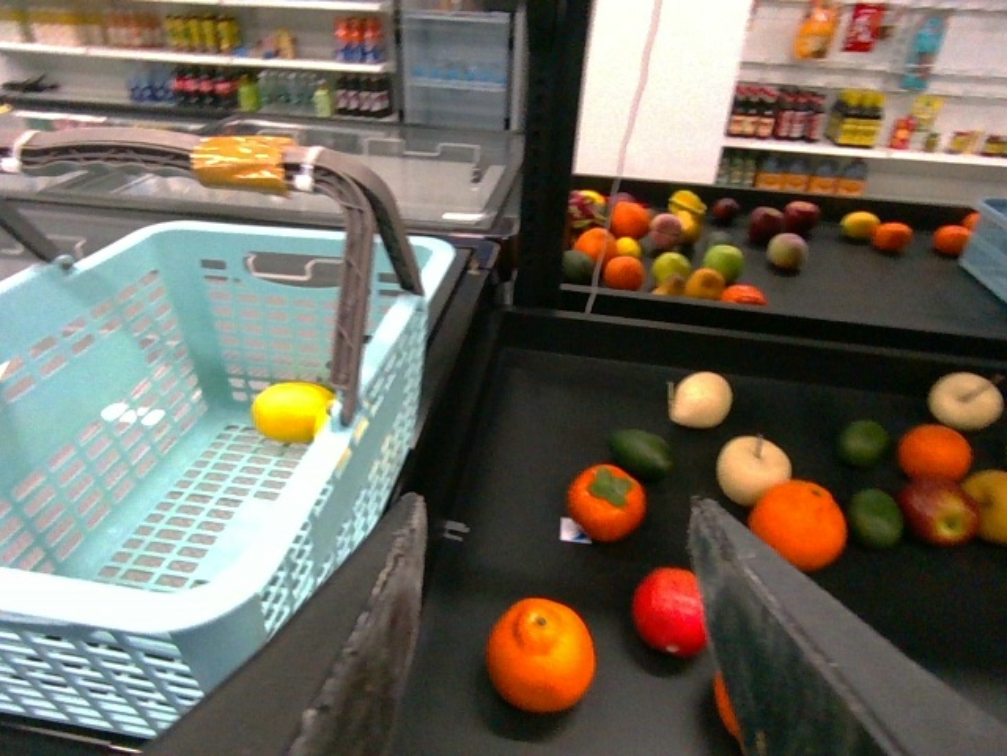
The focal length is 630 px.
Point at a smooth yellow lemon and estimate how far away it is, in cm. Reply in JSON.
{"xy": [295, 410], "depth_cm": 56.2}
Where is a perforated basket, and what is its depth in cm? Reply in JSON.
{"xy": [191, 474], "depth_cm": 56.3}
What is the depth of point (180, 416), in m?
0.583
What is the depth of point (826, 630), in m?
0.071
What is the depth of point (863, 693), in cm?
6.3
